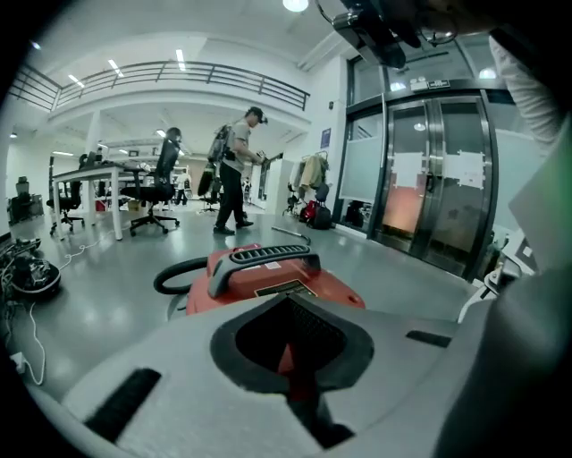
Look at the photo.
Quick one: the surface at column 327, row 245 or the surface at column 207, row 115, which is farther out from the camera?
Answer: the surface at column 207, row 115
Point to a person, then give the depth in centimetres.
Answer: column 235, row 171, 151cm
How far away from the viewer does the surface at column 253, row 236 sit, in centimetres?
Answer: 165cm
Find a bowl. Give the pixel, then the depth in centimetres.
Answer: not in this picture
